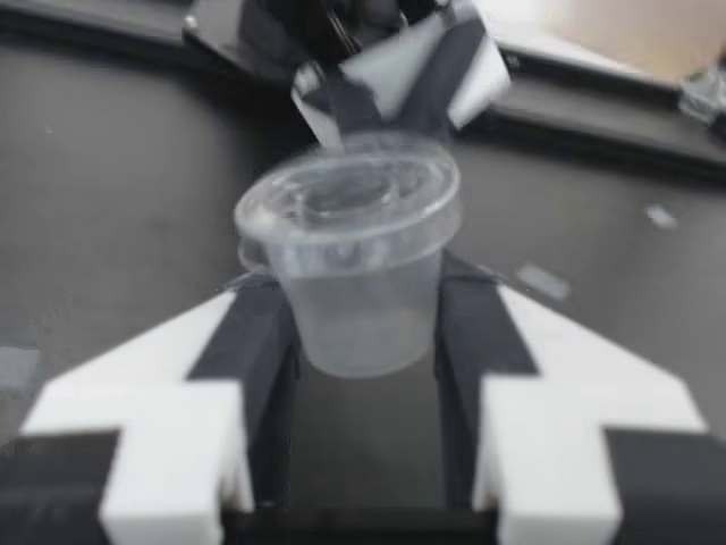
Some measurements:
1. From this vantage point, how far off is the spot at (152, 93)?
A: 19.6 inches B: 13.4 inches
A
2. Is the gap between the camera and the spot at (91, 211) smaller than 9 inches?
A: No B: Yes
A
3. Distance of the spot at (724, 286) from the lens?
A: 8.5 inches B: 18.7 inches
B
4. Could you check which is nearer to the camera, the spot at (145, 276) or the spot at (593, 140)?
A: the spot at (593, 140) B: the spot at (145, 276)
B
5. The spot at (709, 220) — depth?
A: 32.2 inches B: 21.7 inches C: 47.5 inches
B
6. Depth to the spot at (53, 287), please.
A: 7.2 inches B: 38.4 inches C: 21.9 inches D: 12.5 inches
D
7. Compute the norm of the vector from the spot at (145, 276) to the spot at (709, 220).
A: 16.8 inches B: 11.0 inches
A
